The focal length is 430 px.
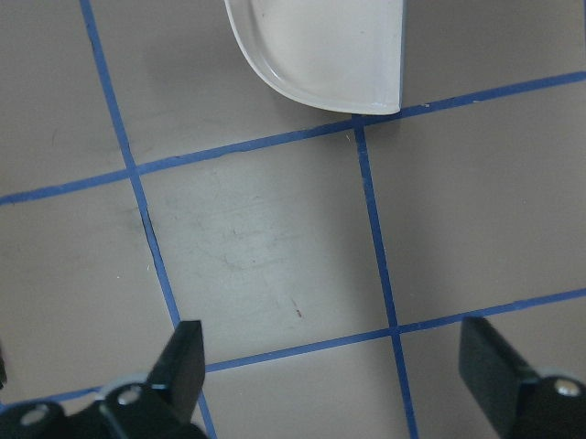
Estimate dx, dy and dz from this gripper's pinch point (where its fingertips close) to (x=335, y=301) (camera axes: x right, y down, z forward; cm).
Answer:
(2.8, 5.5, 32.1)

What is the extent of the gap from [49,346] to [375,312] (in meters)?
0.37

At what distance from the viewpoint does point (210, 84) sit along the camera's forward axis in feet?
1.41

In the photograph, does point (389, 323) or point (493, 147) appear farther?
point (389, 323)

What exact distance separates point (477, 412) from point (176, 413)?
53.0cm

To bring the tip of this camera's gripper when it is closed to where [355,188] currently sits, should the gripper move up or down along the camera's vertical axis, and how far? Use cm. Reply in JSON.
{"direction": "up", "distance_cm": 7.0}

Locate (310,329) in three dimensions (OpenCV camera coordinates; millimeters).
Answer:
(12, 127, 488)

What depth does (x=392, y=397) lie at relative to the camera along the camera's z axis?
508 millimetres

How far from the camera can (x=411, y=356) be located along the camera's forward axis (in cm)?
49.6

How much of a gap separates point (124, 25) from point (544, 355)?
1.902 feet

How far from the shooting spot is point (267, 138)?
44.1 centimetres

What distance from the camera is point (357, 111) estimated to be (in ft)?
1.37

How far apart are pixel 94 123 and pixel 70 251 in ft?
0.47

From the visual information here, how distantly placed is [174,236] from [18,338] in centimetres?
22.1

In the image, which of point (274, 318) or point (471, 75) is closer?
point (471, 75)

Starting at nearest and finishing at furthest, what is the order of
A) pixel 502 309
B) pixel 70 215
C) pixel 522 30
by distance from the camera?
pixel 522 30 < pixel 70 215 < pixel 502 309

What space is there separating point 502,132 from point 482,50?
84mm

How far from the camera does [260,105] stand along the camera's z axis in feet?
1.42

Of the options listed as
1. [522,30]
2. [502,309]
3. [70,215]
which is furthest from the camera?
[502,309]

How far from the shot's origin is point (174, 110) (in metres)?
0.43

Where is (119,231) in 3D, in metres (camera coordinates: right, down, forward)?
(-0.194, 0.015, 0.460)

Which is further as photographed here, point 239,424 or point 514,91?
point 239,424

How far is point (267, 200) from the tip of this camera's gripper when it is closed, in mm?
304

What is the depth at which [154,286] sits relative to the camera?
0.47 meters

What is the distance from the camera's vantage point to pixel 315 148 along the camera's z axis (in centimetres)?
44.3

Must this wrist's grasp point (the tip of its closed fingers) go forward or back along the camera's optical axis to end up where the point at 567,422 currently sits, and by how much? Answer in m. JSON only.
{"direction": "back", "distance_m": 0.079}

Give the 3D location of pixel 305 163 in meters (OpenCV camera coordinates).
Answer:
(0.005, -0.058, 0.446)
